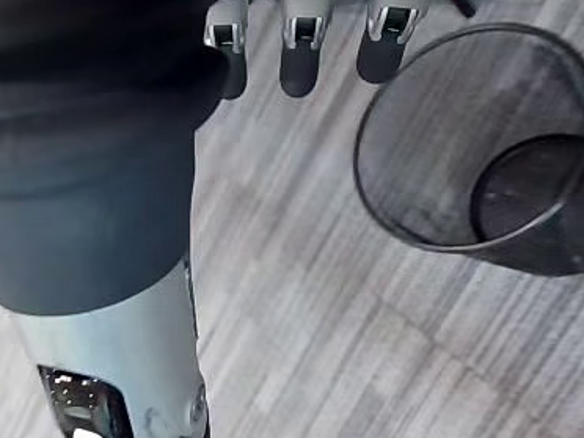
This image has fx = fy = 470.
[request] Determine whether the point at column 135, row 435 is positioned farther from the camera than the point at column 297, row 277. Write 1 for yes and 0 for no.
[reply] 0
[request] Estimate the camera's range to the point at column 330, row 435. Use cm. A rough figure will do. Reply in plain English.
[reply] Relative to the camera, the point at column 330, row 435 sits at a depth of 74 centimetres.
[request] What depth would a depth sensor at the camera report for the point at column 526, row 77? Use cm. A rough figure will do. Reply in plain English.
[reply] The camera sees the point at column 526, row 77 at a depth of 66 centimetres.
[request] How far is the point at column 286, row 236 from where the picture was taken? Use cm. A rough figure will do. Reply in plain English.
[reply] From the lens, the point at column 286, row 236 is about 89 centimetres away.
